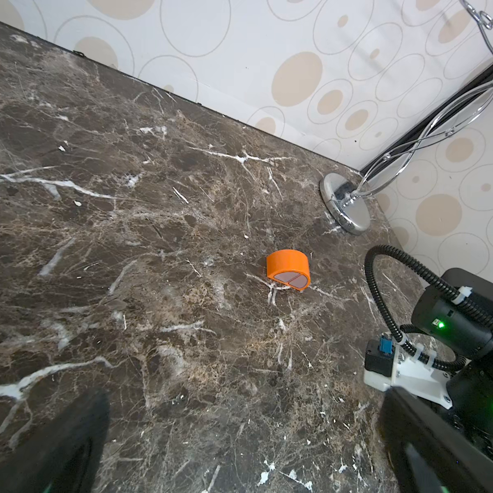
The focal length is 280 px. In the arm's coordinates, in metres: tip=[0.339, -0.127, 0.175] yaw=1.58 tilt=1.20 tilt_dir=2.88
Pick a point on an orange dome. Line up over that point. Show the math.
Orange dome: pixel (287, 270)
Where the gripper would land: (115, 439)
Error right in the picture ≈ 0.164 m
Error up in the picture ≈ 0.180 m
Picture right, in the arm's axes = (cos(yaw), sin(yaw)) = (cos(1.58), sin(1.58)) = (-0.009, 1.000)
Picture up, in the arm's axes = (-sin(yaw), cos(yaw)) = (-1.000, -0.009)
Move = error right * picture right + error up * picture up = 0.164 * (-0.009, 1.000) + 0.180 * (-1.000, -0.009) = (-0.181, 0.162) m
Goal = tip + move = (0.339, -0.127) + (-0.181, 0.162) = (0.158, 0.035) m
Distance to move = sqrt((-0.181)^2 + 0.162^2) = 0.243 m
Already lined up (within 0.02 m)? 0.243 >= 0.02, so no
